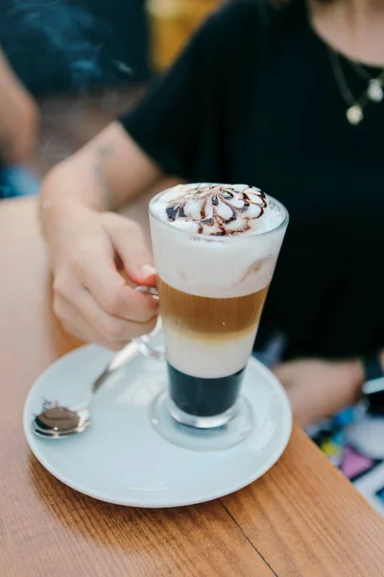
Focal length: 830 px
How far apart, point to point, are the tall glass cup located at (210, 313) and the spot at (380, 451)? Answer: around 199 mm
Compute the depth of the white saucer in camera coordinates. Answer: around 500 mm
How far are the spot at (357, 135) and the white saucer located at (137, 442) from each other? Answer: around 340 mm
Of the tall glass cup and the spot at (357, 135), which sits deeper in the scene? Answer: the spot at (357, 135)
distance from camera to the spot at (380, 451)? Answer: around 603 mm
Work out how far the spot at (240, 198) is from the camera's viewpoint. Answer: around 476 mm
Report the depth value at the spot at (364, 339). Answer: around 749 mm
